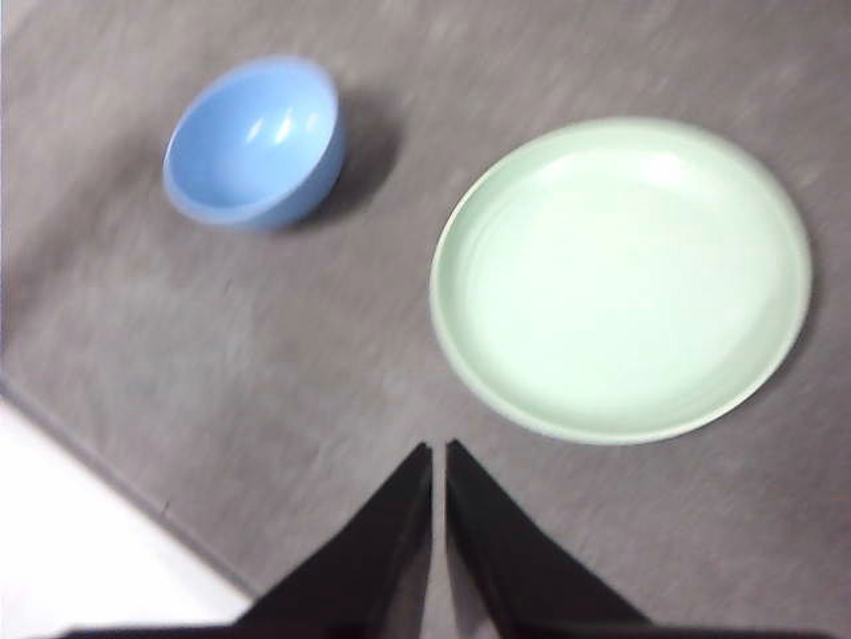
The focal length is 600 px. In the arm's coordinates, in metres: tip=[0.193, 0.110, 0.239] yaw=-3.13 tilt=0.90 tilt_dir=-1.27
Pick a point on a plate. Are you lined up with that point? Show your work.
Plate: pixel (621, 277)
Going straight down, the gripper lands at: (576, 562)
Error right in the picture ≈ 0.043 m
Error up in the picture ≈ 0.154 m
Picture right, in the arm's axes = (cos(yaw), sin(yaw)) = (cos(-3.13), sin(-3.13)) = (-1.000, -0.012)
Picture up, in the arm's axes = (-sin(yaw), cos(yaw)) = (0.012, -1.000)
Move = error right × picture right + error up × picture up = 0.043 × (-1.000, -0.012) + 0.154 × (0.012, -1.000) = (-0.041, -0.155) m
New position = tip + move = (0.193, 0.110) + (-0.041, -0.155) = (0.152, -0.045) m
Length of the move = √((-0.041)² + (-0.155)²) = 0.160 m
Lined up (within 0.02 m)? 0.160 ≥ 0.02, so no
